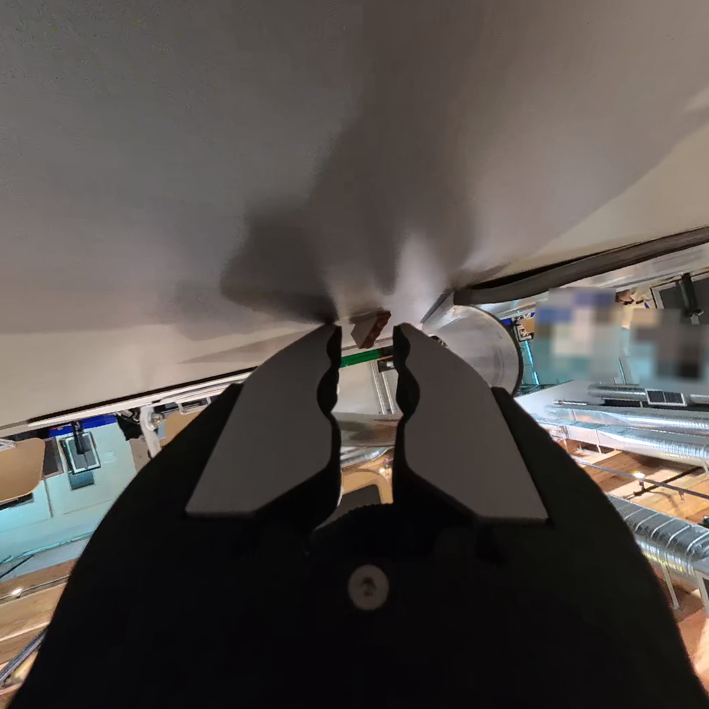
Let me know the depth of the surface at column 129, row 112. Tell me briefly. -> Depth: 24 millimetres.
Out of the surface at column 159, row 383 and the surface at column 210, row 418, which one is the farther away? Tell me briefly. -> Looks like the surface at column 159, row 383.
what depth is the surface at column 667, row 61 at
Tell me briefly. -> Its depth is about 30 millimetres.
When you look at this picture and think about how far things are from the camera, which would you say is nearer, the surface at column 401, row 14 or the surface at column 417, row 383? Tell me briefly. -> The surface at column 401, row 14 is in front.
I want to know how far the surface at column 129, row 112 is from the surface at column 159, row 383. Tell me briefly. -> About 232 millimetres, straight-line.
how far away is the surface at column 13, row 478 from the camera in this shot
Tell me briefly. -> Close to 1446 millimetres.
need distance the surface at column 667, row 61 to the surface at column 401, row 14
Tell me briefly. -> The distance is about 28 millimetres.
